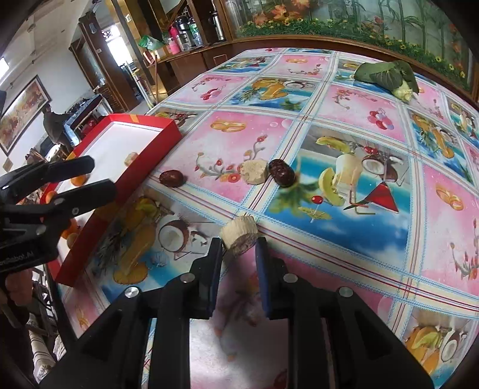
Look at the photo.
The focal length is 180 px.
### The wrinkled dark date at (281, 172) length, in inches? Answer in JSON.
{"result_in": 1.1}

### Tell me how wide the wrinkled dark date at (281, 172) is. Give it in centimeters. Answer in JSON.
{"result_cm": 1.8}

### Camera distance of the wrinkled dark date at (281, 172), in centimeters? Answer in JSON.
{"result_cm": 14.5}

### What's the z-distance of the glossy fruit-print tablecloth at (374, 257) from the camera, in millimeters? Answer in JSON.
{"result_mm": 100}

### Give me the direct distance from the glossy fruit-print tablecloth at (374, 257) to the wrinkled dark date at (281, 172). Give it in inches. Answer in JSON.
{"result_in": 3.9}

